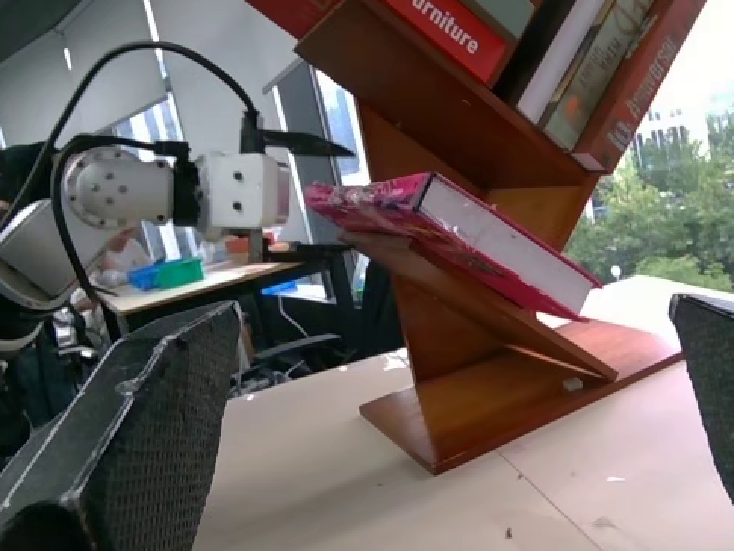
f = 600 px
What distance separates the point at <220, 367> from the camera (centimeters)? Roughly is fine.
9
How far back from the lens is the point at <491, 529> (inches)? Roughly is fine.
14
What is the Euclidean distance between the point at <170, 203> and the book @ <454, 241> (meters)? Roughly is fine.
0.21
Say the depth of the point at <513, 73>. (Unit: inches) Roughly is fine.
18
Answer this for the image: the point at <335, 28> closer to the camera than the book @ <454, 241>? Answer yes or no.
no
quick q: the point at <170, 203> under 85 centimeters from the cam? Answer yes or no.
yes
